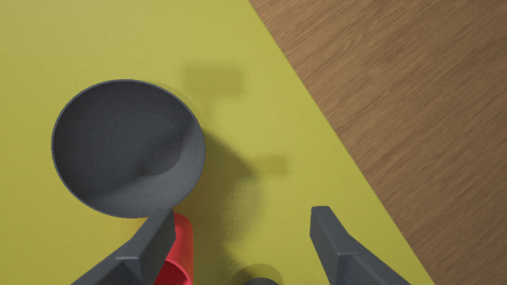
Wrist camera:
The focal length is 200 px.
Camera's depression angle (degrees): 77
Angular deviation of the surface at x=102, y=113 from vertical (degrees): 46
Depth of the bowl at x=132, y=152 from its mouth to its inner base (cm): 3.6
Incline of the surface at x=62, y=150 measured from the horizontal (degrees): 82
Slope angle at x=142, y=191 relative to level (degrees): 44
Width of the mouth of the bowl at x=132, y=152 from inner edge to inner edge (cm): 10.7
